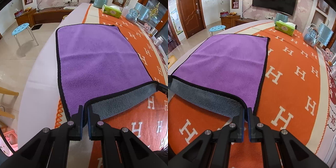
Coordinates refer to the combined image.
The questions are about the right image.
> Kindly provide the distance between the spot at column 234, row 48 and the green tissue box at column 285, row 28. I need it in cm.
Straight line: 41.2 cm.
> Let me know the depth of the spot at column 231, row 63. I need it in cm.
21.6 cm, roughly.
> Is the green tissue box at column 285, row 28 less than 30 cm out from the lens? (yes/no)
no
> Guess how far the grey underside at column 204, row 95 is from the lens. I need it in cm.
The camera is 13.5 cm from the grey underside at column 204, row 95.
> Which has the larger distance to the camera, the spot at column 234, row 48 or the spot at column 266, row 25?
I'd go with the spot at column 266, row 25.
